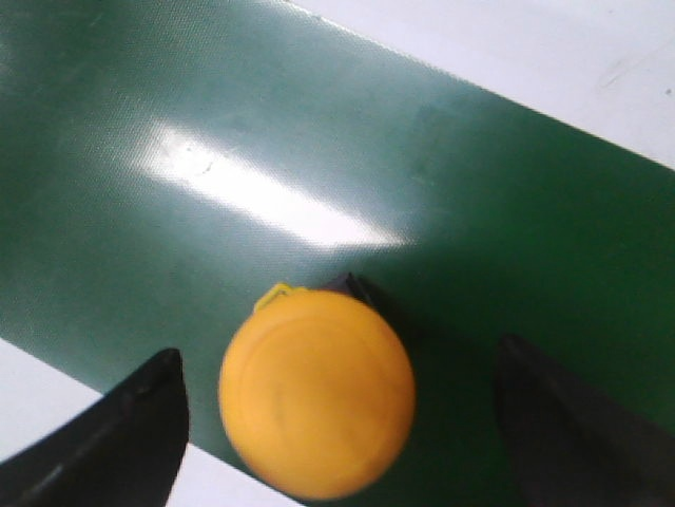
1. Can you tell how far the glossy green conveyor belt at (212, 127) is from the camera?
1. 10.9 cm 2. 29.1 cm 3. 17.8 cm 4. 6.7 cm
3
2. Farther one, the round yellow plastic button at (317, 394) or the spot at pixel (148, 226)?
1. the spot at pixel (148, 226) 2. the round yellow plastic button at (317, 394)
1
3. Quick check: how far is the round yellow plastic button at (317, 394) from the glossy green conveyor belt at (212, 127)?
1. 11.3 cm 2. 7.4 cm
1
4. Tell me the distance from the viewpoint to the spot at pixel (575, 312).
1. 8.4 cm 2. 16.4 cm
2
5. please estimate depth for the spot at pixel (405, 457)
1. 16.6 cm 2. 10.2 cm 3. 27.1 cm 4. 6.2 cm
1
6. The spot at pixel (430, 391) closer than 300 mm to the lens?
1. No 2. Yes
2
